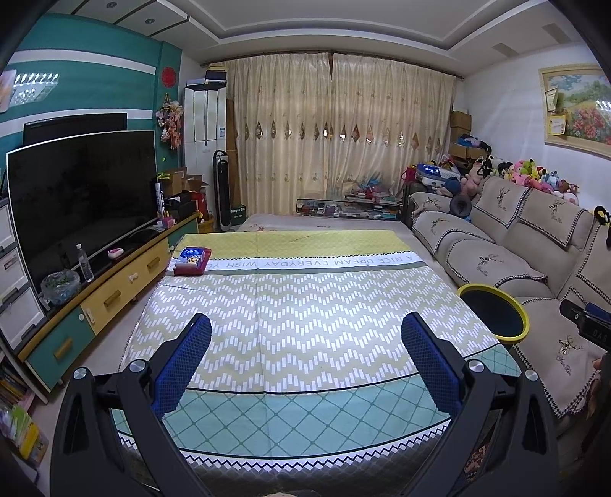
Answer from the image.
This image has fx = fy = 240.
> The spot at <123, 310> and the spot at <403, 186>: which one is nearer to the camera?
The spot at <123, 310>
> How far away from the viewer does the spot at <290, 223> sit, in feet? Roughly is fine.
8 feet
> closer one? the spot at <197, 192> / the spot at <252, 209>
The spot at <197, 192>
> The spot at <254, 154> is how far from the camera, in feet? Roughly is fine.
9 feet
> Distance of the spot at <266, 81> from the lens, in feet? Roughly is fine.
8 feet
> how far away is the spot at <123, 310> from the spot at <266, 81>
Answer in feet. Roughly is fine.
10 feet
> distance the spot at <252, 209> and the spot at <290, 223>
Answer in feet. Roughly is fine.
3 feet
